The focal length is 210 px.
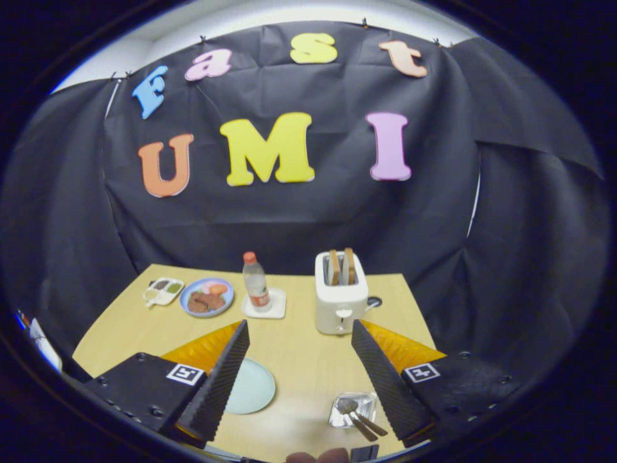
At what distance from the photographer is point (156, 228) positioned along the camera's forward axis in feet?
2.683

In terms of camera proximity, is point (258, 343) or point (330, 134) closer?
point (258, 343)

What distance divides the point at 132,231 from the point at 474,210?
1684 millimetres

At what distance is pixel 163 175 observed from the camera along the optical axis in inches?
28.84

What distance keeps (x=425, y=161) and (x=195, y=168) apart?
36.57 inches

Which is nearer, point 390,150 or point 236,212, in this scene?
point 390,150

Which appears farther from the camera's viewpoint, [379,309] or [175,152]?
[175,152]

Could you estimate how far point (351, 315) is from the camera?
0.447m

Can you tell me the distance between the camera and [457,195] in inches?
27.32

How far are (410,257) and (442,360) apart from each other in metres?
0.862

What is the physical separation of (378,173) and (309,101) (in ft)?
1.352

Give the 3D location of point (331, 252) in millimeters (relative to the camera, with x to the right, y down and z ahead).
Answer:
(64, 65, 563)

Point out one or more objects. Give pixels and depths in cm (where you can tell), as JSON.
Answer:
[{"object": "pale green plate", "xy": [252, 386], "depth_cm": 32.2}, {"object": "wire cutlery holder", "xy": [353, 410]}, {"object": "small white divided dish", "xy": [163, 290], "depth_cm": 61.2}, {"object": "wooden table", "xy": [303, 354], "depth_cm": 43.6}, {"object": "water bottle", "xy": [256, 281]}, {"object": "white toaster", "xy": [340, 299], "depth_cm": 43.3}]

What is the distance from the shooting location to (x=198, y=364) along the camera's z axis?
0.072 metres

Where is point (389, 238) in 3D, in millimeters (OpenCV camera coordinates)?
(339, 31, 819)

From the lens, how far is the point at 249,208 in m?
0.796

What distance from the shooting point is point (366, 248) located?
0.842 m

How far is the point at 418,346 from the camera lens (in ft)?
0.300
